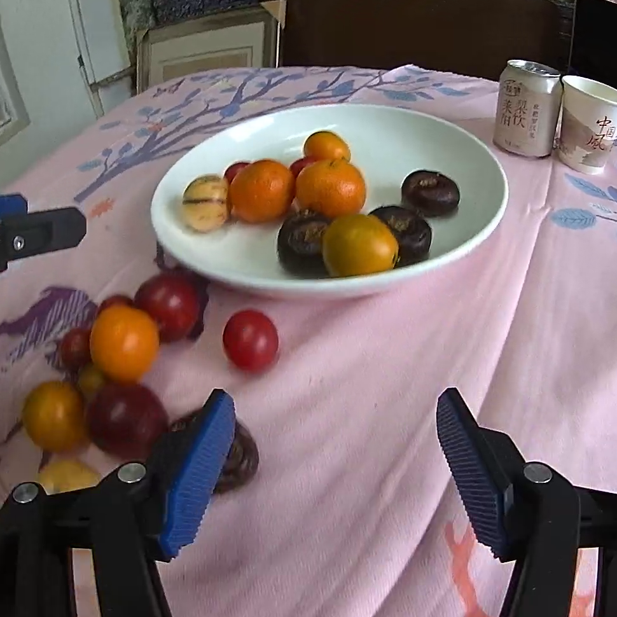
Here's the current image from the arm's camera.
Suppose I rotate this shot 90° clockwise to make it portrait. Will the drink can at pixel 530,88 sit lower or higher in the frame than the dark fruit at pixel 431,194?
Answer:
lower
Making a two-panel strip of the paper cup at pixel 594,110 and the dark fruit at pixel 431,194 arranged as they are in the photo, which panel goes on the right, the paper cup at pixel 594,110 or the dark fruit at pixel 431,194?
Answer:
the paper cup
